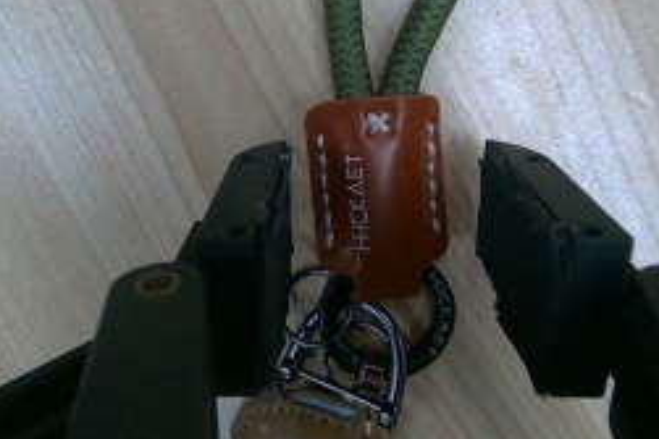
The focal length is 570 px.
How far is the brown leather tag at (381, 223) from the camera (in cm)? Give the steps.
Physical size ≈ 3.8 cm
Edges: (370, 97), (388, 299)
Size in the image = sqrt((388 - 370)^2 + (299 - 97)^2) = 203 px
Distance = focal length * physical size / size in the image = 570 * 3.8 / 203 = 10.7 cm
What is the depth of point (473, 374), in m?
0.121
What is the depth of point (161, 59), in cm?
11.6
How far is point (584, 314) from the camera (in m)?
0.068
